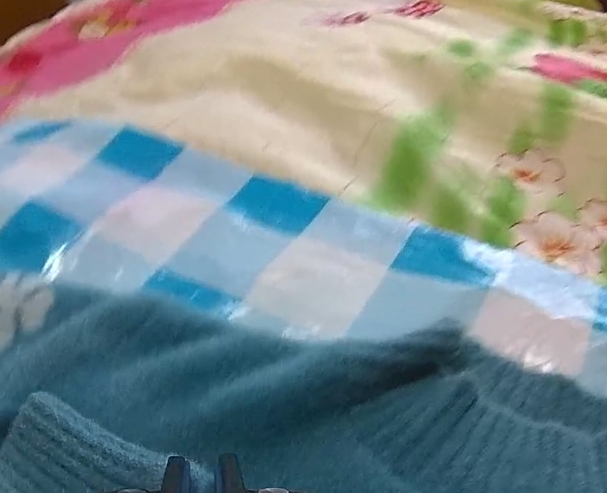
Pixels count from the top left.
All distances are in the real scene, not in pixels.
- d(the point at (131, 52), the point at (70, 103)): 18.1 cm
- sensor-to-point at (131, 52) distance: 63.9 cm
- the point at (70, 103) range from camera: 49.2 cm
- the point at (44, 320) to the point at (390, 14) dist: 62.3 cm
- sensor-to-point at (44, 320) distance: 25.1 cm
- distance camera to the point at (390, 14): 69.9 cm
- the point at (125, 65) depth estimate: 59.0 cm
